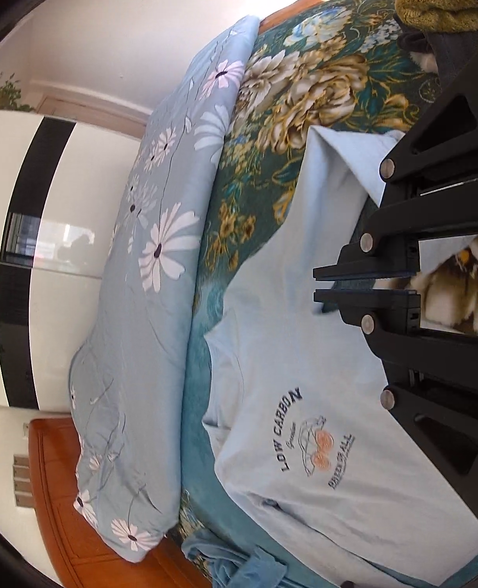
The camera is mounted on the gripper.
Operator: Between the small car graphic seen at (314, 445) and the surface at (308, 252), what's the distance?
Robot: 22.3 cm
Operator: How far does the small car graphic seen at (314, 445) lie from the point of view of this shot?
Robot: 22.7 cm
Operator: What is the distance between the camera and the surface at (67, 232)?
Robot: 125.9 cm
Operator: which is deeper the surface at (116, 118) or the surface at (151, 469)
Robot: the surface at (116, 118)
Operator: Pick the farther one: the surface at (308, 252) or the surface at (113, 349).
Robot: the surface at (113, 349)
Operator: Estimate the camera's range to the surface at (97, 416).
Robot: 77.9 cm
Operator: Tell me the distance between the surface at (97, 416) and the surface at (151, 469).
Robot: 43.9 cm
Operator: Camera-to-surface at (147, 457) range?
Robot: 52.4 cm
